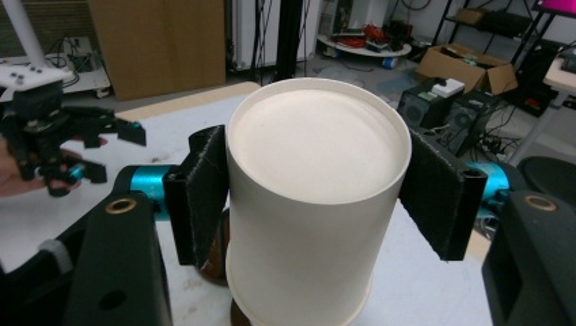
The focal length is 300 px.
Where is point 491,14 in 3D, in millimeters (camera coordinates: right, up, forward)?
(1728, 1261, 2488)

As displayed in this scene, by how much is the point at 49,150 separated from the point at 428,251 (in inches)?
18.78

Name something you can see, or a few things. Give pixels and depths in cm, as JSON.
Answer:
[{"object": "cup", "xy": [315, 204], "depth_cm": 7.3}]

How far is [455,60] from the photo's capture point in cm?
227.5

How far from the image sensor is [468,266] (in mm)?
400

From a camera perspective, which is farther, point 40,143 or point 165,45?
point 165,45

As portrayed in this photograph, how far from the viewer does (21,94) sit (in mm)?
301

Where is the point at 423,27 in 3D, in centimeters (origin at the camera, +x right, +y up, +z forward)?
(147.3, 146.6, 319.0)

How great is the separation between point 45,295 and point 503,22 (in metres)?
3.179

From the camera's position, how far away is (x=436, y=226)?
0.270ft

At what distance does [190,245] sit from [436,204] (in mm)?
68

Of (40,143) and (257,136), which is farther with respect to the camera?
(40,143)

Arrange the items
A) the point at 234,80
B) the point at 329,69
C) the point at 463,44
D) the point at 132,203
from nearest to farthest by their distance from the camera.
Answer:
the point at 132,203 → the point at 234,80 → the point at 329,69 → the point at 463,44

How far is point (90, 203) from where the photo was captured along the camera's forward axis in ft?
1.396

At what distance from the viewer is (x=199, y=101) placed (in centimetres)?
69.9

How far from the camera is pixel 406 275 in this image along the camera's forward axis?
1.254 feet

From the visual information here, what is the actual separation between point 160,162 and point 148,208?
48.0cm

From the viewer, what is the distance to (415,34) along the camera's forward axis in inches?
128.44
